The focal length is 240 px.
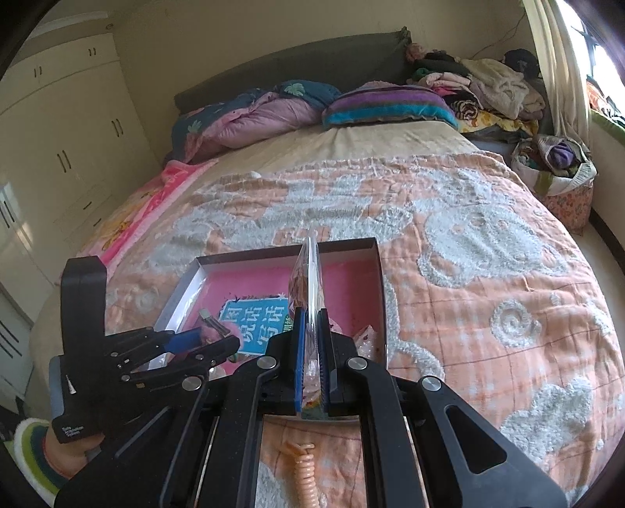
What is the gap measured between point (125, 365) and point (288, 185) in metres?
0.533

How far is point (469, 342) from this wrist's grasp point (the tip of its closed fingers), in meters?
0.188

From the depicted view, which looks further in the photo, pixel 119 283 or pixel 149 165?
pixel 149 165

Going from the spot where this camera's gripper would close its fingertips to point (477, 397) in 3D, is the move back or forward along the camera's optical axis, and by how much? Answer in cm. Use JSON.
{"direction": "forward", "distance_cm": 2.7}

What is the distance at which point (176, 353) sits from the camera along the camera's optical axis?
0.604 ft

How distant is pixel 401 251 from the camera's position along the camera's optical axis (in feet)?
1.088

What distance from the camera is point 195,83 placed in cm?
172.4

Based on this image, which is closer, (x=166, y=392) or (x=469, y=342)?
(x=166, y=392)

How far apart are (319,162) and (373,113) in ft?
1.729

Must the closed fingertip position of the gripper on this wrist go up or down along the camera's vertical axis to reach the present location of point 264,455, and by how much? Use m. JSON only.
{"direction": "down", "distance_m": 0.159}

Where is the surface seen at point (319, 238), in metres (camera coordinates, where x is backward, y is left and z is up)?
(-0.401, -0.015, 0.028)

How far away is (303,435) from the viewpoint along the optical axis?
18.1cm

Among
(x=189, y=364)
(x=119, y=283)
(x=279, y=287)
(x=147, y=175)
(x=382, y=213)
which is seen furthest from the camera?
(x=147, y=175)

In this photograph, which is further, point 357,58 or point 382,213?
point 357,58

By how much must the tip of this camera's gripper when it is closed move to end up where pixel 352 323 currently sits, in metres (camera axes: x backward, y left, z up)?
(-0.134, -0.046, -0.040)

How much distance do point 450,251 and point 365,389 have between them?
0.306 meters

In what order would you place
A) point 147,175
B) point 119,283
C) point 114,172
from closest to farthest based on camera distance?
point 119,283
point 114,172
point 147,175

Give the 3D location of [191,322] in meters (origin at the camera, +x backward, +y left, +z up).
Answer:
(-0.324, 0.182, -0.102)

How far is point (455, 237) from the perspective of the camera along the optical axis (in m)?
0.321

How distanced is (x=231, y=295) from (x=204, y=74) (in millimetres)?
2437

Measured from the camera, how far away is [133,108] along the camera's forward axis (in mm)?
1835

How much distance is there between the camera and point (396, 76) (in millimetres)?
1347

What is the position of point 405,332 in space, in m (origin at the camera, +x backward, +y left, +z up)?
(-0.235, -0.102, -0.082)

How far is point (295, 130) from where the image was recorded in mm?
1164

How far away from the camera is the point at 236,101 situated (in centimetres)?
111.0

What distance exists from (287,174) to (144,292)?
46.5cm

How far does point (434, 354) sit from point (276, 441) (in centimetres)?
18.1
